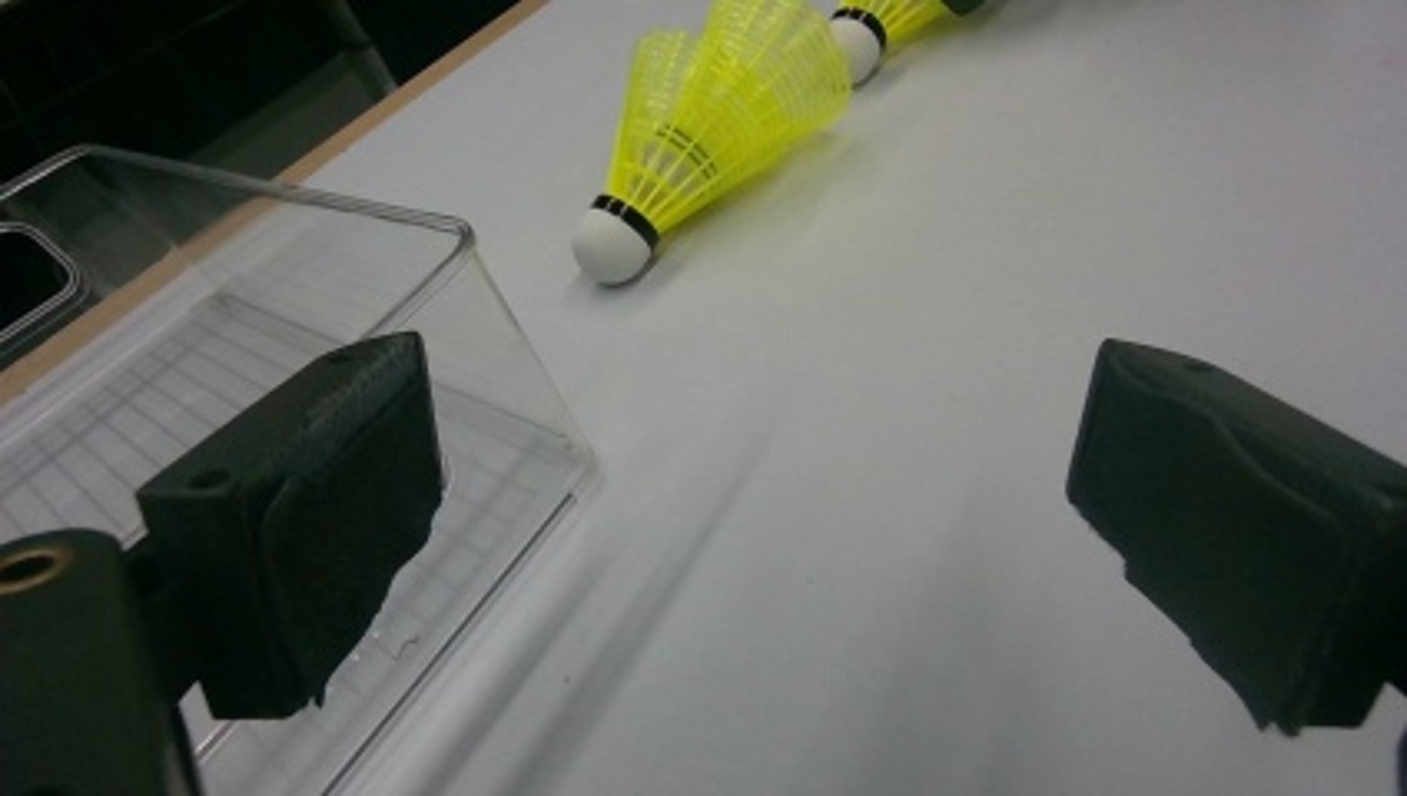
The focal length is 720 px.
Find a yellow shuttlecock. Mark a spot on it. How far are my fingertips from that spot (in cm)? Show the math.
Where the fingertips would meet: at (767, 411), depth ≈ 11.2 cm
Yellow shuttlecock: at (741, 91), depth ≈ 24.9 cm
Forward = object depth - fingertip depth = 24.9 - 11.2 = 13.7 cm
Right of the fingertips ≈ 0.3 cm
Down from the fingertips ≈ -10.9 cm
Distance = √(forward² + right² + down²) = √(13.7² + 0.3² + (-10.9)²) = 17.5 cm
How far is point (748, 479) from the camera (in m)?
0.186
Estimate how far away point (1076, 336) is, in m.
0.189
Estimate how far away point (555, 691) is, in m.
0.160
